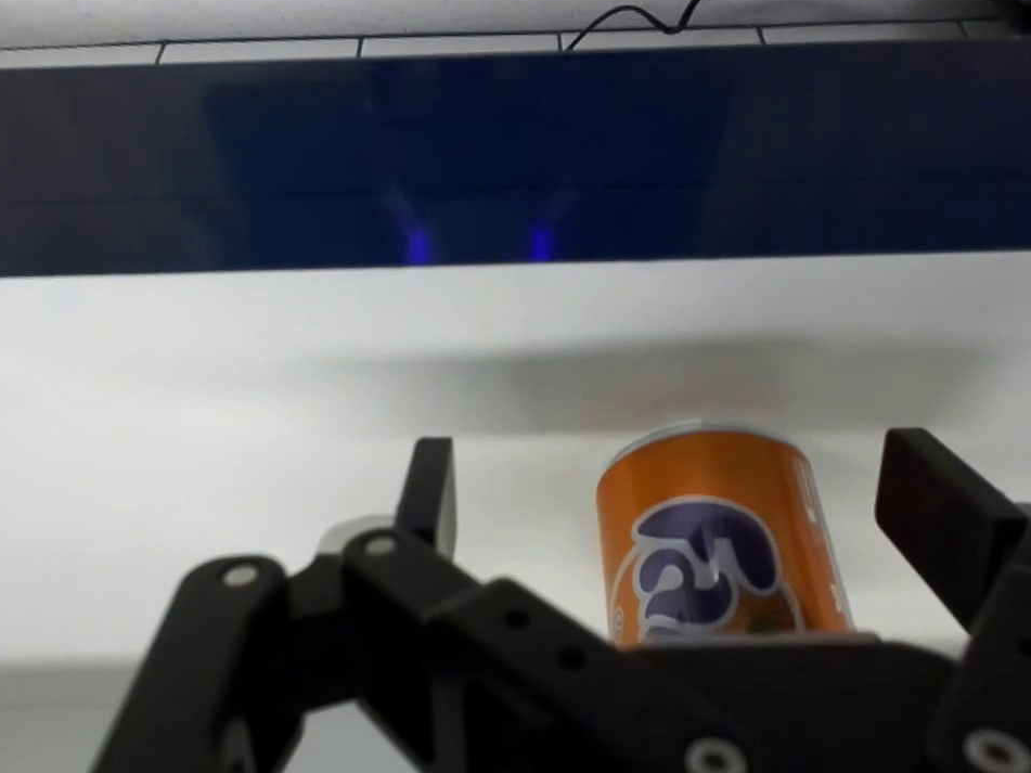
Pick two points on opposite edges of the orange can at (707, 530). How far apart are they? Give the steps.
Actual size ≈ 5.5 cm
Opposite edges: (600, 539), (823, 522)
Apparent size = √((823 - 600)² + (539 - 522)²) = 224 px
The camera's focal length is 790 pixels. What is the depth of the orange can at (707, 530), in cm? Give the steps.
Depth = focal length × actual size / apparent size = 790 × 5.5 / 224 = 19.4 cm
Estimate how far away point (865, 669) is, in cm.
8.9
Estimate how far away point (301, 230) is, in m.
0.163
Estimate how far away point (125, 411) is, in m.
0.192
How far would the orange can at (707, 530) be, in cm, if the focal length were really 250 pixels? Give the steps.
Depth = focal length × actual size / apparent size = 250 × 5.5 / 224 = 6.1 cm
